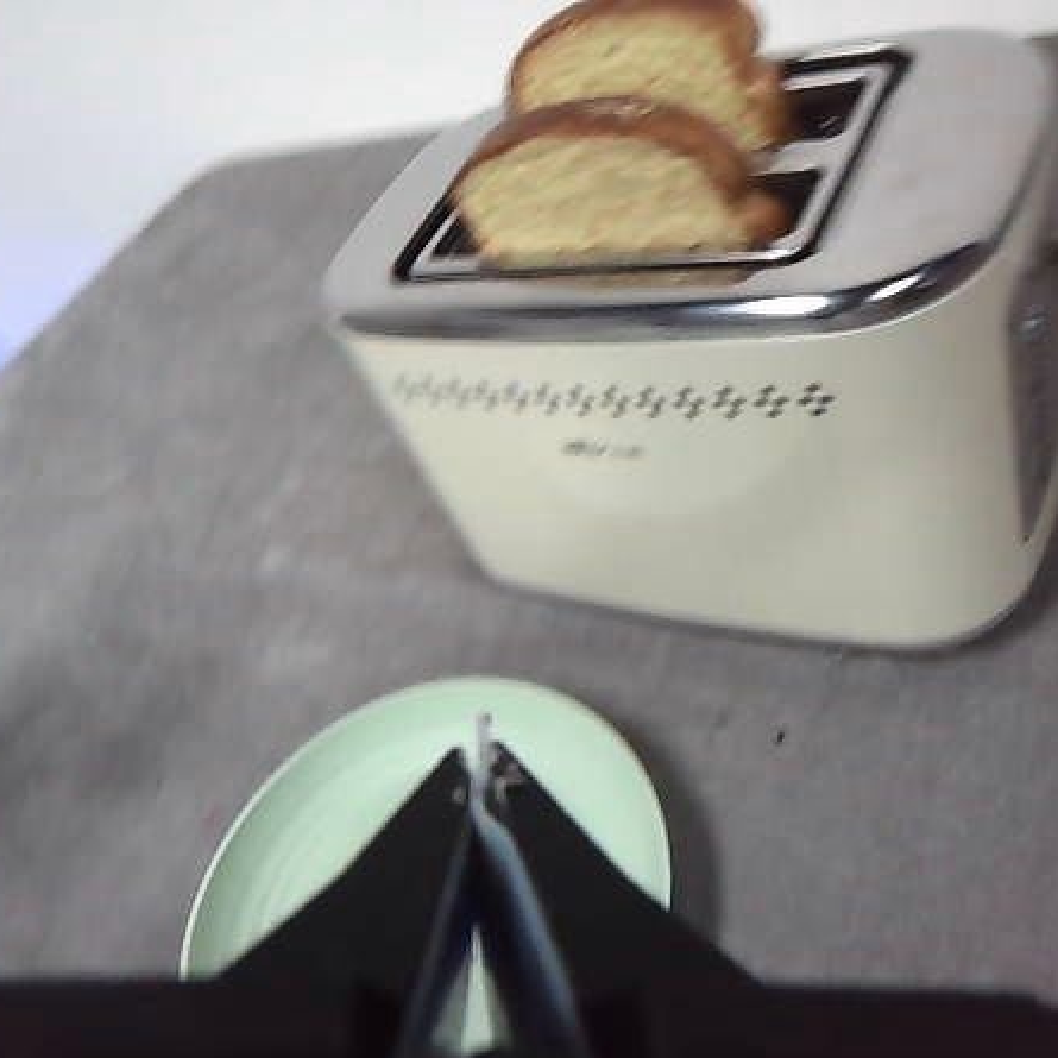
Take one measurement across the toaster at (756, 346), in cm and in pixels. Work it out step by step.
Physical size ≈ 23.6 cm
Endpoints: (356, 363), (1044, 334)
Apparent size = √((1044 − 356)² + (363 − 334)²) = 689 px
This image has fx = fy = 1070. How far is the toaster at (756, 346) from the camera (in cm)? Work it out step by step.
Distance from the camera = focal length × physical size / apparent size = 1070 × 23.6 / 689 = 36.7 cm
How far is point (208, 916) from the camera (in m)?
0.435
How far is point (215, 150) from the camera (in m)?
1.041
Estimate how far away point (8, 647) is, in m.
0.653
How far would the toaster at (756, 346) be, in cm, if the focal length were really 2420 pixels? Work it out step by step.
Distance from the camera = focal length × physical size / apparent size = 2420 × 23.6 / 689 = 82.9 cm
